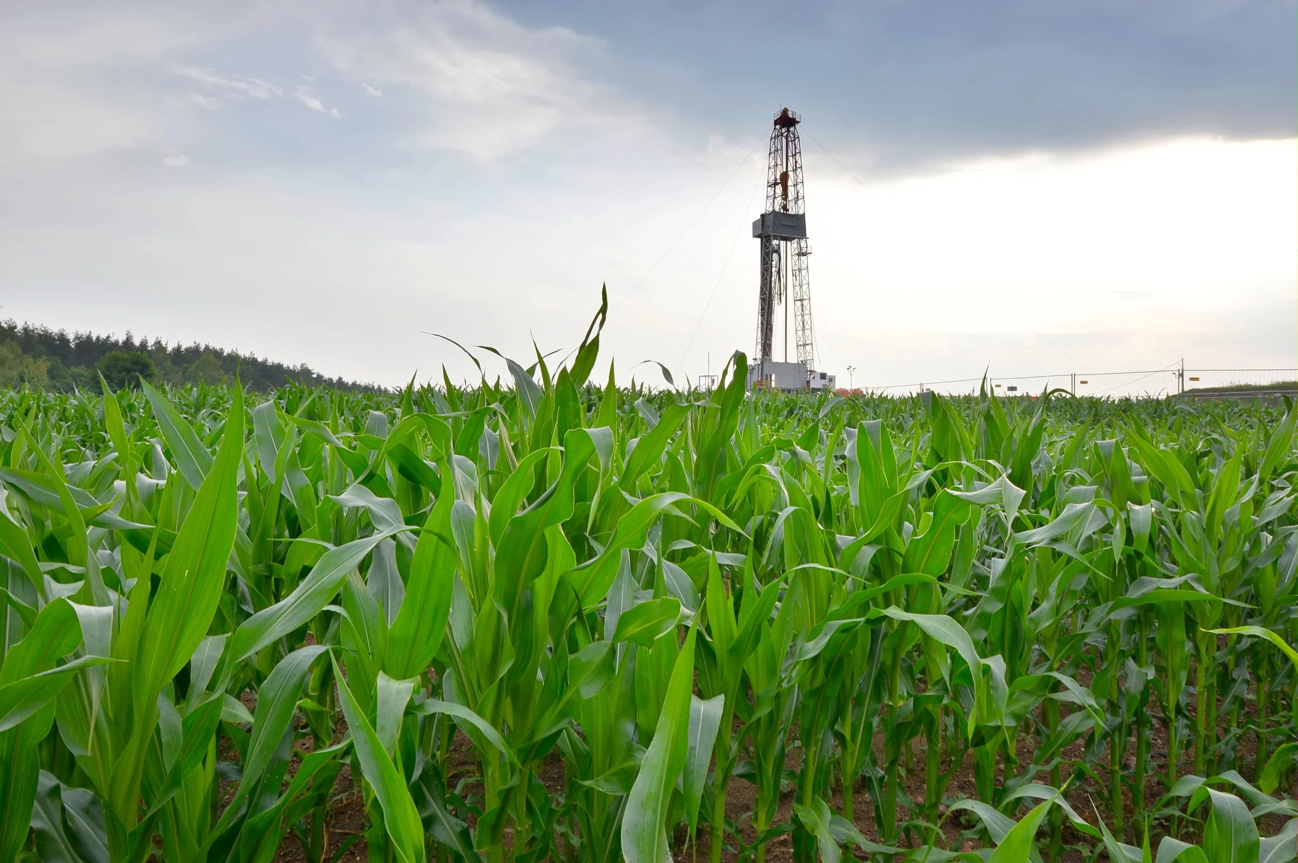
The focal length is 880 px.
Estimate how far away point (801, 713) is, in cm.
219.1
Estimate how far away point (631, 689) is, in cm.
183.3
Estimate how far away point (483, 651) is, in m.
1.769
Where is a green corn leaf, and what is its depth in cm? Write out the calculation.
Position in the image: (304, 597)
Endpoints: (232, 655), (407, 527)
Size in the image = √((407 - 232)² + (655 - 527)²) = 217 px
Physical size ≈ 40.0 cm
Depth = focal length × physical size / size in the image = 880 × 40.0 / 217 = 162.2 cm
